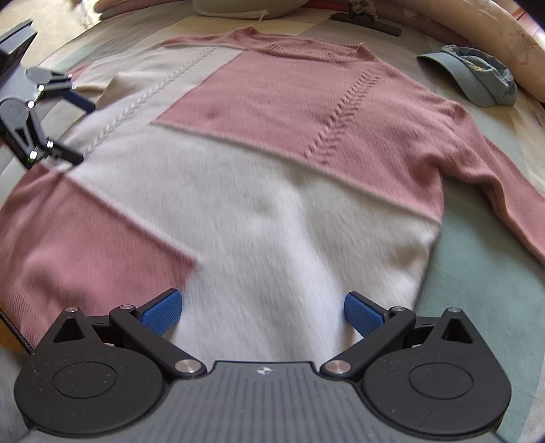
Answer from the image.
[request] Identify whichever of the sweater at x=259, y=177 and pixel x=163, y=74 lies farther from the camera.
[reply] pixel x=163, y=74
[request] How far away does the bed cover at x=477, y=290 sit from the point where this was shot? In cm, please.
[reply] 13.8 centimetres
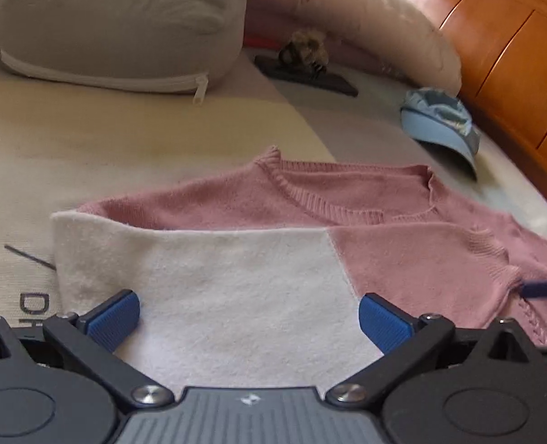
[request] Identify whichever of pixel x=14, y=176 and pixel x=202, y=167 lies farther from the camera.
[reply] pixel x=202, y=167
[request] How far away does pixel x=368, y=229 sit from the point where this was shot? In cm, please.
[reply] 25.5 centimetres
